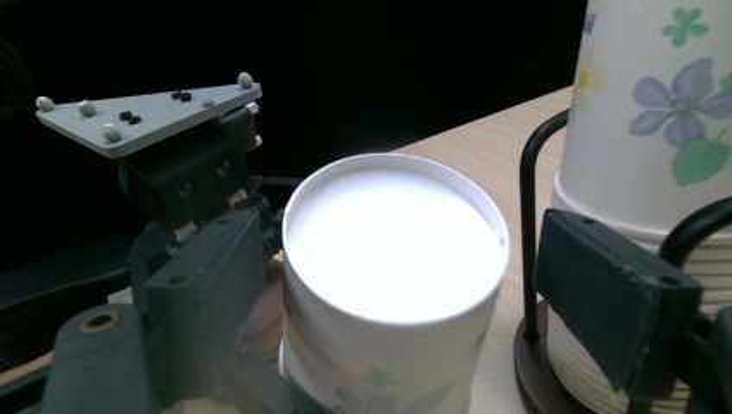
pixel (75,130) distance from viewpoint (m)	0.14
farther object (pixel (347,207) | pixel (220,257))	pixel (347,207)
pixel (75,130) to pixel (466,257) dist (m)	0.15
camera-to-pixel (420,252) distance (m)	0.09
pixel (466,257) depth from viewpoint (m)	0.09
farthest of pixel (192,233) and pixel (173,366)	pixel (192,233)
